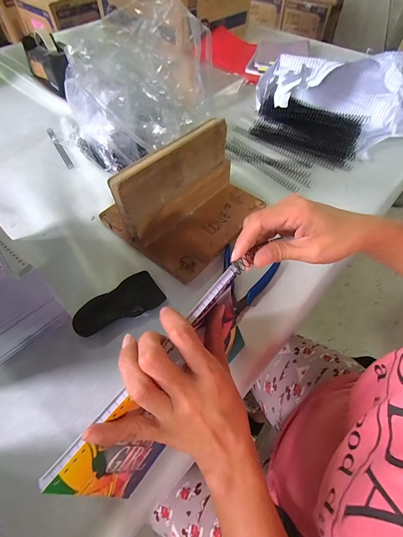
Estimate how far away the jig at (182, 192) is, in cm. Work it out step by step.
Edge pixels: (100, 218), (226, 146)
Real size across the line of sight ≈ 22.4 cm
Size in the image = sqrt((226 - 100)^2 + (218 - 146)^2) = 145 px
Focal length ≈ 270 px
Distance = focal length * real size / size in the image = 270 * 22.4 / 145 = 41.7 cm
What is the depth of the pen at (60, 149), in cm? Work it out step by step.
Edge pixels: (48, 128), (72, 169)
Real size across the line of sight ≈ 10.4 cm
Size in the image = sqrt((72 - 48)^2 + (169 - 128)^2) = 48 px
Distance = focal length * real size / size in the image = 270 * 10.4 / 48 = 58.5 cm
